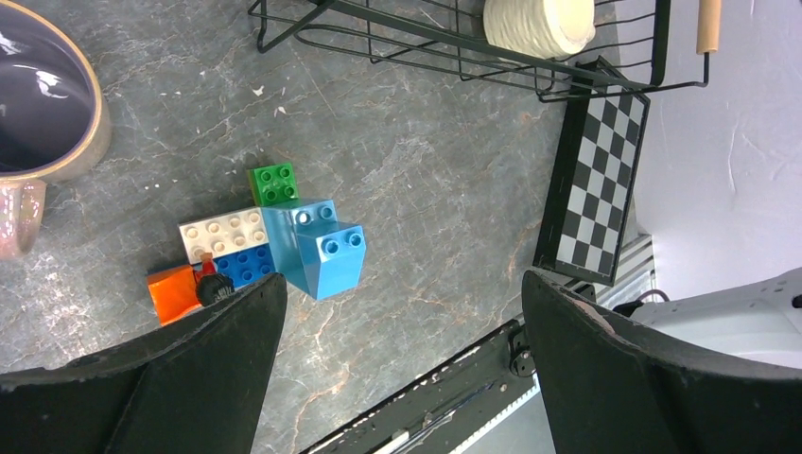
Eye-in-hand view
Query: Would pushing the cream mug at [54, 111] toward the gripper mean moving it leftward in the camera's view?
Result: no
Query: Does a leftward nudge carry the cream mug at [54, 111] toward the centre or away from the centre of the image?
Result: away from the centre
